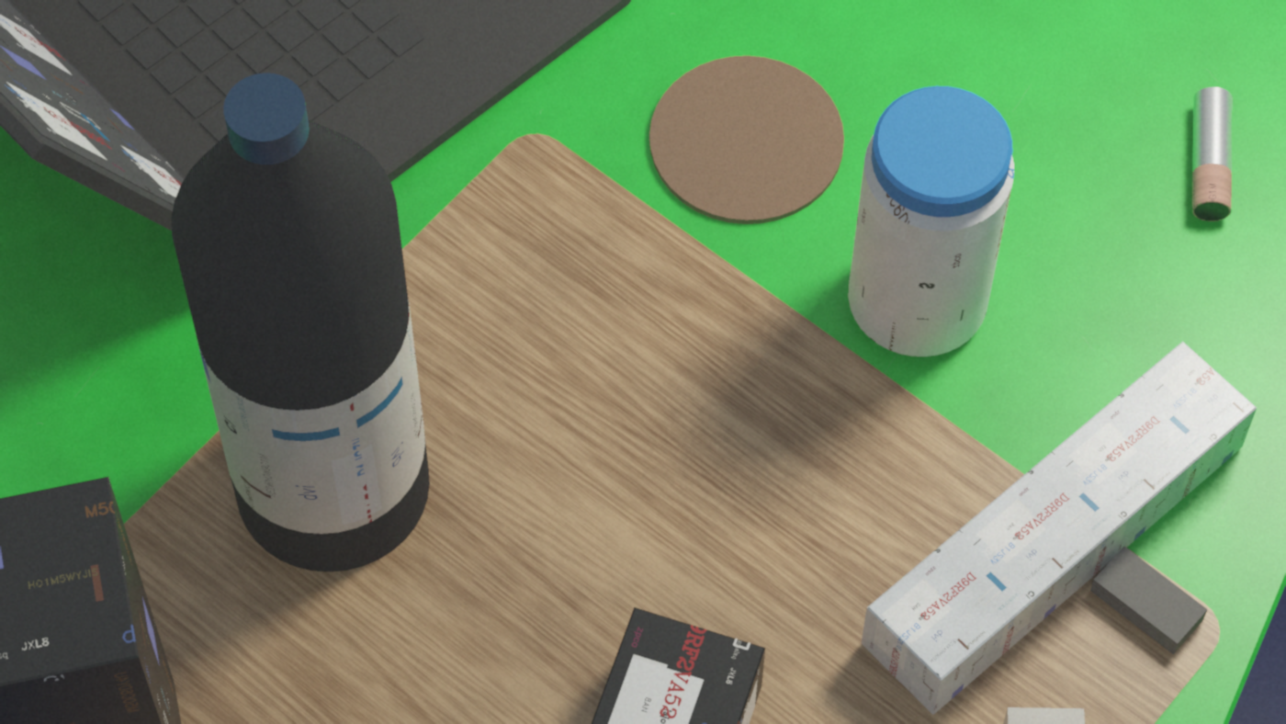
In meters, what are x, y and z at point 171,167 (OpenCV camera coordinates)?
(-0.222, -0.091, 1.498)

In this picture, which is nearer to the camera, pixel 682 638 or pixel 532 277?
pixel 682 638

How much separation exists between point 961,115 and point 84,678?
45.3 centimetres

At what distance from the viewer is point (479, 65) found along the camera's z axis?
154.0cm

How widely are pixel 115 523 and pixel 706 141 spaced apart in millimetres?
429

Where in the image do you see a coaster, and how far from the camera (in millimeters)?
(747, 140), 1529 millimeters

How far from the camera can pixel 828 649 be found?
55.35 inches

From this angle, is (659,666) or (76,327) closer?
(659,666)

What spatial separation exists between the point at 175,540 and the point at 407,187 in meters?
0.211

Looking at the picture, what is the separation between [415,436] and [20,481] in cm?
19.8

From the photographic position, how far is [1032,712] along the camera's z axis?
4.452 ft

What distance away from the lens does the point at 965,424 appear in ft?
4.792

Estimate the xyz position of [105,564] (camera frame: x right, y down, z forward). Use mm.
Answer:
(-203, 76, 1200)

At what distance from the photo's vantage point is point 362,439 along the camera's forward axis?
52.12 inches

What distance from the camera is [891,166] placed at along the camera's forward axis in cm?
136.4

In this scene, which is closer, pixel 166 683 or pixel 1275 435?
pixel 166 683

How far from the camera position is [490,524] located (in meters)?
1.434

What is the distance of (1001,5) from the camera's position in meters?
1.572

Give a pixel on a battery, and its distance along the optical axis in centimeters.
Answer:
(1212, 154), 151.0 centimeters
